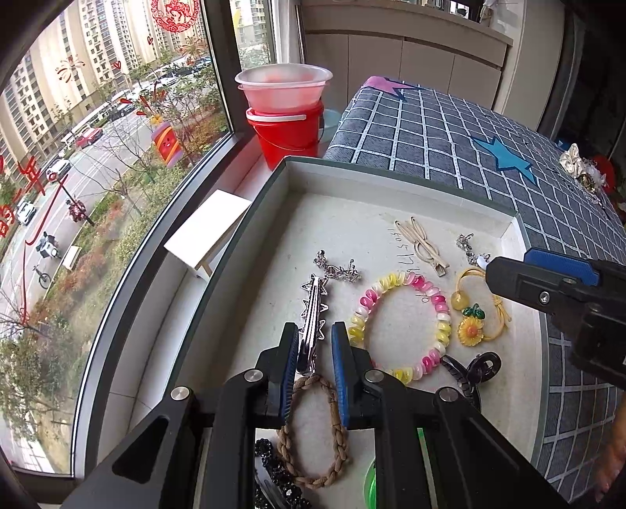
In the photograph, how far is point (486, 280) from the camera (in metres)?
0.10

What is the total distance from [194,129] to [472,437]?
1.08m

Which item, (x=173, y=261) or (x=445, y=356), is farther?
(x=173, y=261)

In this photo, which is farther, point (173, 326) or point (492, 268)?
point (173, 326)

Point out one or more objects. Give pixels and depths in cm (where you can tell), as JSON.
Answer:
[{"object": "small white stool", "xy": [207, 231], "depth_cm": 68.1}, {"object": "shallow grey tray", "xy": [391, 176], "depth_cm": 17.3}, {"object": "brown braided tie", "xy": [313, 427]}, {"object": "silver star hair clip", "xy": [313, 305], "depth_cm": 14.2}, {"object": "wooden rabbit clip", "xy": [420, 243], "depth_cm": 17.1}]

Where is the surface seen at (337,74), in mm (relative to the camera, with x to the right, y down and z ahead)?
(124, -1099, 1044)

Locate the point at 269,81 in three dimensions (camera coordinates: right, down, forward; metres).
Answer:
(-0.214, -0.863, 0.861)

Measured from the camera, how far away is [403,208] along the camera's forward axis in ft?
0.62

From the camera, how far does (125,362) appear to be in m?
0.55

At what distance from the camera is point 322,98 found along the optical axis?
1.21m

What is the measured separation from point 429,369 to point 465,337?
3.5 centimetres

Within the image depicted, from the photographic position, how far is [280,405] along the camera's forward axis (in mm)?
71

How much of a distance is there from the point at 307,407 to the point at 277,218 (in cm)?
13.6

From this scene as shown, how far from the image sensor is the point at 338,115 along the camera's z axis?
1.25 metres

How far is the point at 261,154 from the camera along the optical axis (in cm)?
118.6

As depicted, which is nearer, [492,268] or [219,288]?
[492,268]

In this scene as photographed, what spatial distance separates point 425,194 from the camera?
17.3 centimetres

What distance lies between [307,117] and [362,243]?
87.7 centimetres
